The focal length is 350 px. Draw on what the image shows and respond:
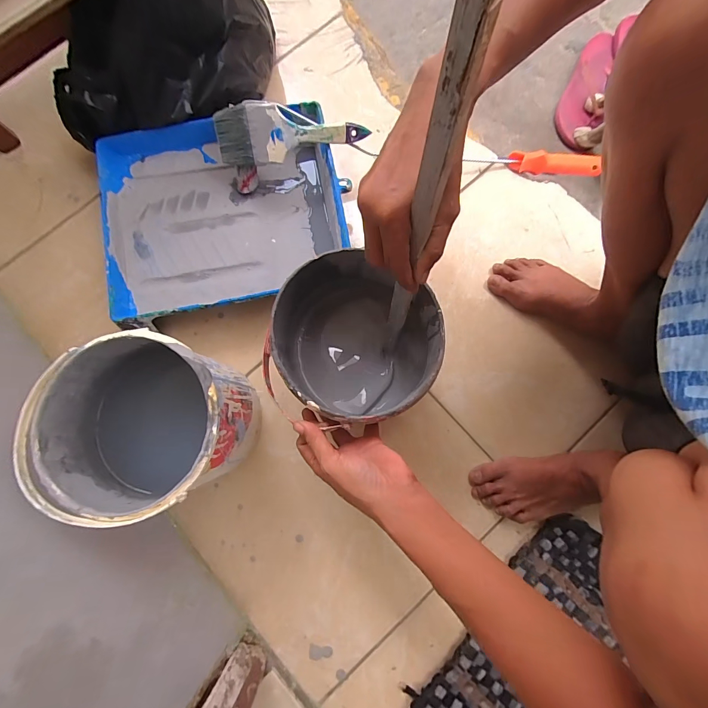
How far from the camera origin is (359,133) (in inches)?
20.37

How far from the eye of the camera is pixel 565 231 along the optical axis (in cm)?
58.4

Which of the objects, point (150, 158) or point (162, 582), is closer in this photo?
point (162, 582)

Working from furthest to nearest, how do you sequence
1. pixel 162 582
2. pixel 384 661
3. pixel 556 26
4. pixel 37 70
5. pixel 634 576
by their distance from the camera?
pixel 37 70 > pixel 384 661 > pixel 162 582 > pixel 556 26 > pixel 634 576

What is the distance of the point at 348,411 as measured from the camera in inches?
17.63

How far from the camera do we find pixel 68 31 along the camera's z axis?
511 mm

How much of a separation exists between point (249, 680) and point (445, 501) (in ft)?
1.06

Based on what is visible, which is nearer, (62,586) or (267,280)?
(62,586)

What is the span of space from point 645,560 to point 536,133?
845mm

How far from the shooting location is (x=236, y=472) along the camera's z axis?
1.696 ft

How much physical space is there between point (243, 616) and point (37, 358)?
0.49 meters

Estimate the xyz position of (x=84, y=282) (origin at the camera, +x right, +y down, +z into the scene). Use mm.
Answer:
(-431, -114, 565)

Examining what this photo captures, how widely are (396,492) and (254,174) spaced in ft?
1.59

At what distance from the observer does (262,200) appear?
0.56 meters

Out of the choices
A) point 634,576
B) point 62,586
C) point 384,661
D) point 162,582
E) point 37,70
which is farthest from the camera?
point 37,70

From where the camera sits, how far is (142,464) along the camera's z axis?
42.4cm

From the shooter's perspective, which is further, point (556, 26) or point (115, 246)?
point (115, 246)

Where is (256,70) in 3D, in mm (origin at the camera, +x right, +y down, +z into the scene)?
(-148, -430, 535)

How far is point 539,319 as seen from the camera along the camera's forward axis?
54.0 cm

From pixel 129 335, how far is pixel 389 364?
0.29 meters

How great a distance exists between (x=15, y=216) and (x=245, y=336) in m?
0.44

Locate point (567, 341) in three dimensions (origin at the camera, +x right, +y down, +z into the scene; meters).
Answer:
(0.323, -0.019, 0.534)

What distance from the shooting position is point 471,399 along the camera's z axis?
534 millimetres
